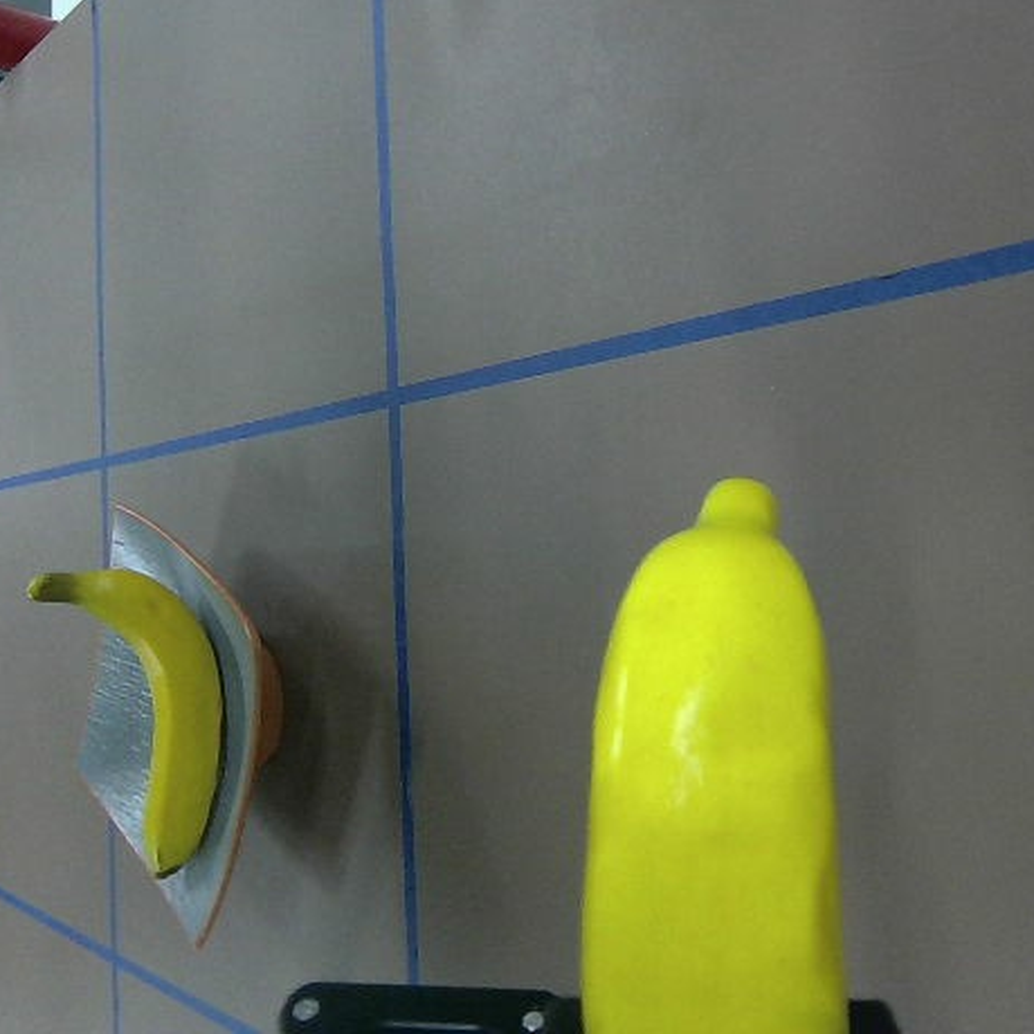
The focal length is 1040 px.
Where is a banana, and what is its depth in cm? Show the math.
Pixel: (709, 898)
Edge pixels: (594, 756), (830, 756)
Size in the image = 830 − 594 = 236 px
Actual size ≈ 3.1 cm
Depth = focal length × actual size ÷ size in the image = 1040 × 3.1 ÷ 236 = 13.7 cm
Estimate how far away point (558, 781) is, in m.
0.490
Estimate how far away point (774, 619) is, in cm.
14.6
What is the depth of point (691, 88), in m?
0.439
